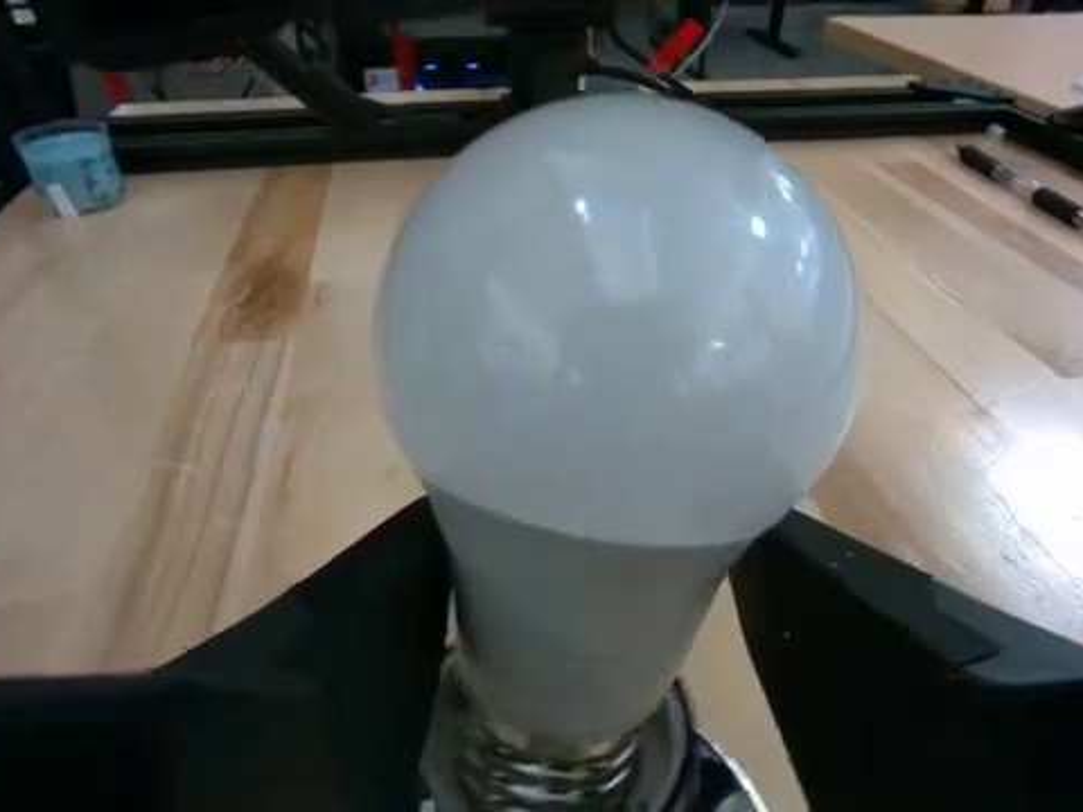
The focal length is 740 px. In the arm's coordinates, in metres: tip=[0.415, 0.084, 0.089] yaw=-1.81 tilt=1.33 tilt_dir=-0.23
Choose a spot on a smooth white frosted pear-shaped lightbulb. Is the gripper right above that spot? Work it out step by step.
Smooth white frosted pear-shaped lightbulb: at (617, 296)
Going straight down, the gripper lands at: (616, 526)
Error right in the image ≈ -0.003 m
Error up in the image ≈ -0.024 m, ignoring height (the point only appears above the landing spot because of the viewpoint)
Image right, in the arm's axes = (cos(yaw), sin(yaw)) = (cos(-1.81), sin(-1.81)) = (-0.237, -0.972)
Image up, in the arm's axes = (-sin(yaw), cos(yaw)) = (0.972, -0.237)
Move = error right × image right + error up × image up = -0.003 × (-0.237, -0.972) + (-0.024) × (0.972, -0.237) = (-0.023, 0.009) m
Target = tip + move = (0.415, 0.084) + (-0.023, 0.009) = (0.392, 0.093) m
Length of the move = √((-0.023)² + 0.009²) = 0.025 m
Lined up (within 0.02 m)? 0.025 ≥ 0.02, so no
